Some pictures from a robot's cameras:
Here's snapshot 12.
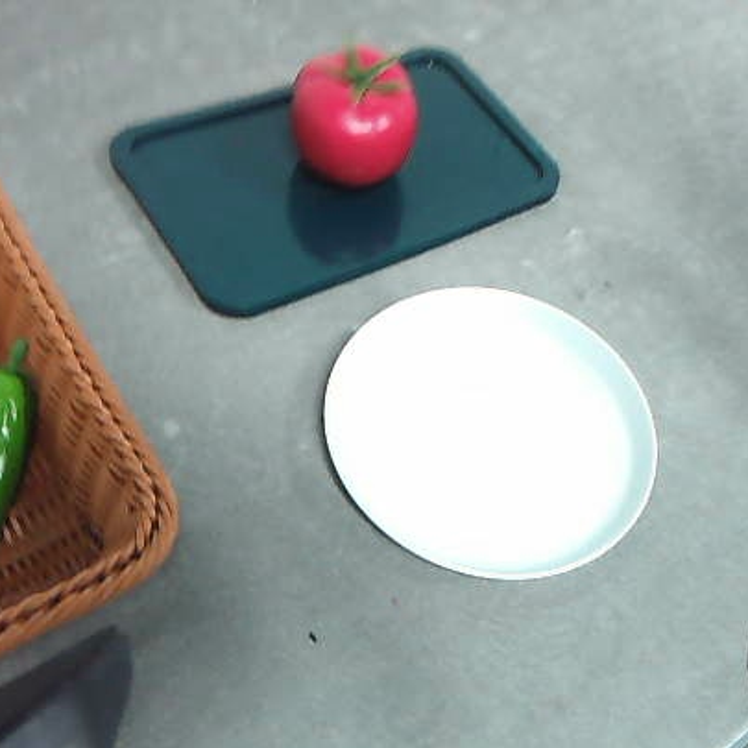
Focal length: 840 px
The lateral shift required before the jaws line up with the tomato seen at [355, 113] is 54 mm to the left.
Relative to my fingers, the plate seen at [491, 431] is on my right.
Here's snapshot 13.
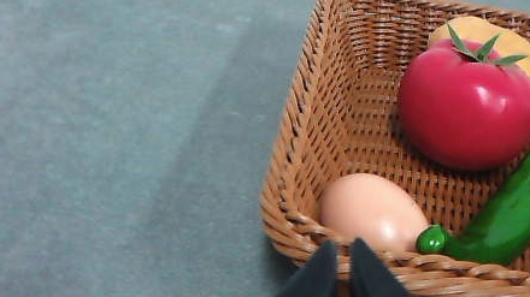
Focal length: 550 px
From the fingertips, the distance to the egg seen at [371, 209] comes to 120 mm.
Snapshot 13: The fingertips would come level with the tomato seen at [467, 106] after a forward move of 181 mm.
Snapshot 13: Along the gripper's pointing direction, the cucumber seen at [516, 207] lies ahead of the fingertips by 138 mm.
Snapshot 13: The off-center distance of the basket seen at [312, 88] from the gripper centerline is 17 mm to the left.
